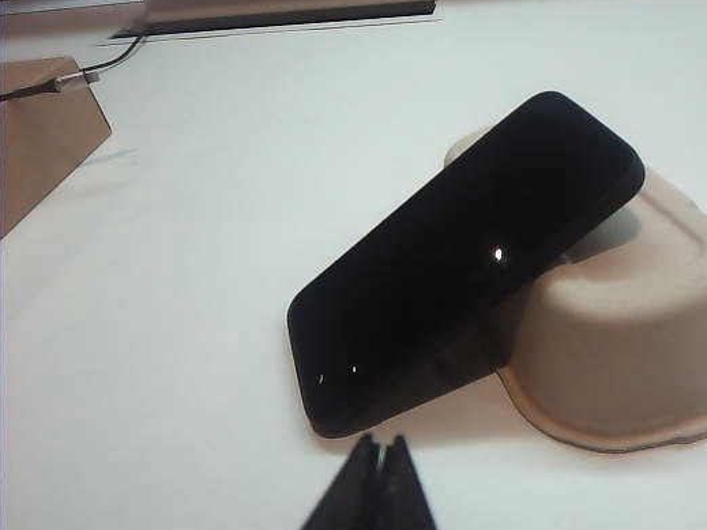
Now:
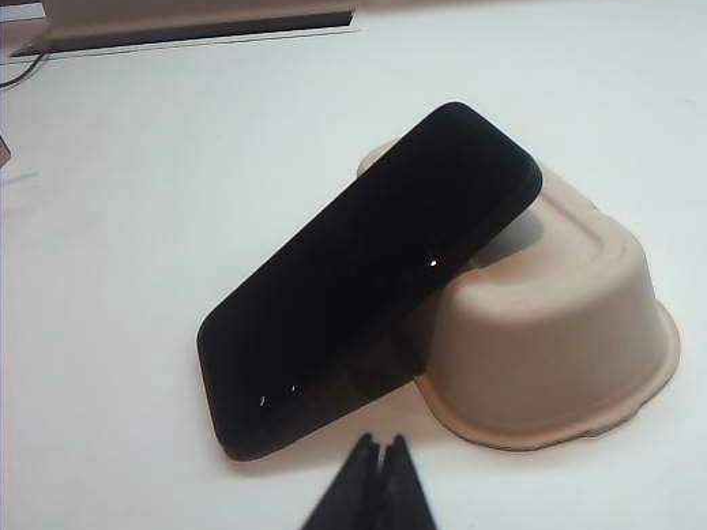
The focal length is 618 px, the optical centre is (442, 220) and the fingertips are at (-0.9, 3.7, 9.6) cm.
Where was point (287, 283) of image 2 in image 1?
[375, 269]
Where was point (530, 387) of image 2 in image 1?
[622, 388]
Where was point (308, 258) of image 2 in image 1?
[395, 245]
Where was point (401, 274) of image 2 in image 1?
[488, 266]
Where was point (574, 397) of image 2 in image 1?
[667, 402]
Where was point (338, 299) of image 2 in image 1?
[425, 287]
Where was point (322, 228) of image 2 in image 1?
[410, 216]
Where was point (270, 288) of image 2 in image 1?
[358, 273]
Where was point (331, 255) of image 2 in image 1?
[418, 243]
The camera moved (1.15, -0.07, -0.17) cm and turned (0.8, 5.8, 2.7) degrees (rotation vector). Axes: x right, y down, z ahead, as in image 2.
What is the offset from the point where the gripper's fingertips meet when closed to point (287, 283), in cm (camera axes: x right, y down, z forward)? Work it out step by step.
Same point in image 1: (375, 269)
Lens distortion: small
With the camera's turn undone = (375, 269) rotated by (-0.8, -5.8, -2.7) degrees = (313, 283)
Parallax in x = 313 - 287 = 26 px
Pixels from centre = 313 - 442 = -129 px
Depth = (focal length × move right - pixels from centre × move ahead) / parallax = (618 × 1.15 - (-129) × (-0.17)) / 26 = (710.7 - 21.93) / 26 = 688.77 / 26 = 26.5 cm
Right of the camera = (x - centre x) × depth / focal length = (287 - 442) × 26.5 / 618 = -6.6 cm
Down from the camera = (y - centre y) × depth / focal length = (283 - 220) × 26.5 / 618 = 2.7 cm
From the fingertips = (right, down, depth) - fingertips = (-6.6, 2.7, 26.5) - (-0.9, 3.7, 9.6) = (-5.7, -1.0, 16.9) cm
Between the fingers? no
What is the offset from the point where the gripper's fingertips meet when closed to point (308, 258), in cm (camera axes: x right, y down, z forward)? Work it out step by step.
Same point in image 1: (395, 245)
Lens distortion: small
With the camera's turn undone = (395, 245) rotated by (-0.8, -5.8, -2.7) degrees = (333, 258)
Parallax in x = 333 - 308 = 25 px
Pixels from centre = 333 - 442 = -109 px
Depth = (focal length × move right - pixels from centre × move ahead) / parallax = (618 × 1.15 - (-109) × (-0.17)) / 25 = (710.7 - 18.53) / 25 = 692.17 / 25 = 27.7 cm
Right of the camera = (x - centre x) × depth / focal length = (308 - 442) × 27.7 / 618 = -6.0 cm
Down from the camera = (y - centre y) × depth / focal length = (258 - 220) × 27.7 / 618 = 1.7 cm
From the fingertips = (right, down, depth) - fingertips = (-6.0, 1.7, 27.7) - (-0.9, 3.7, 9.6) = (-5.1, -2.0, 18.1) cm
Between the fingers? no
